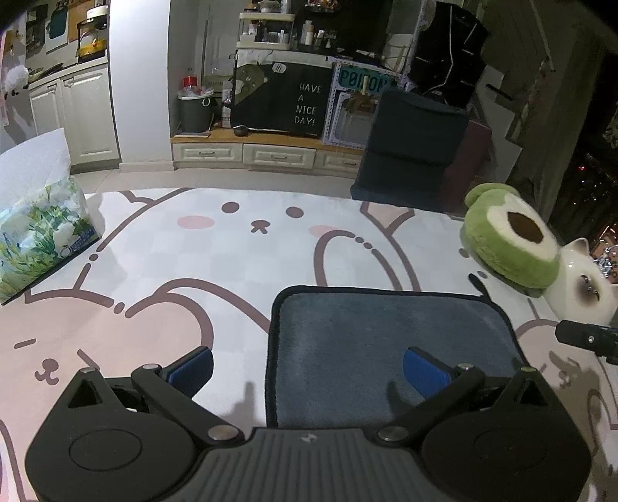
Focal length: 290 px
The distance between the lens and the spot at (199, 394) is 0.21 m.
The distance of the spot at (291, 132) from the spot at (439, 320) is about 1.80 m.
In this image, the depth of the spot at (439, 320) is roughly 0.29 m.
The spot at (145, 297) sits deeper in the scene than the spot at (485, 387), by 0.18 m.
A straight line from the spot at (145, 297) to the spot at (321, 274) would be 0.19 m long.
When the spot at (280, 214) and the spot at (291, 132) are compared by distance to the camera, the closer is the spot at (280, 214).
The z-distance from the camera to the spot at (321, 274) is 0.32 m.
The real-world distance between the spot at (280, 214) and the spot at (485, 387) is approximately 0.33 m.
